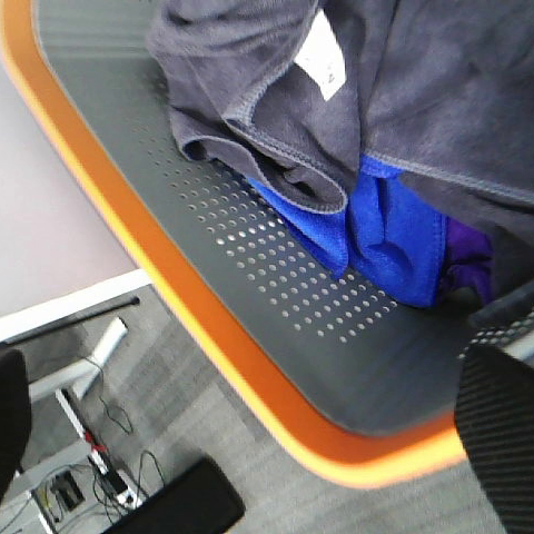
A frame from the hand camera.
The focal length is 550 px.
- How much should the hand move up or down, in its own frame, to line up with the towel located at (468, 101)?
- To bring the jaws onto the towel vertically in the wrist view, the gripper should travel 3.8 cm up.
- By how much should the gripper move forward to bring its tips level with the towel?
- The gripper's remaining advance to be level with the towel is 20.0 cm.
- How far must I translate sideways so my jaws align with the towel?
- With respect to the gripper tips, the lateral displacement of the towel is 12.3 cm right.
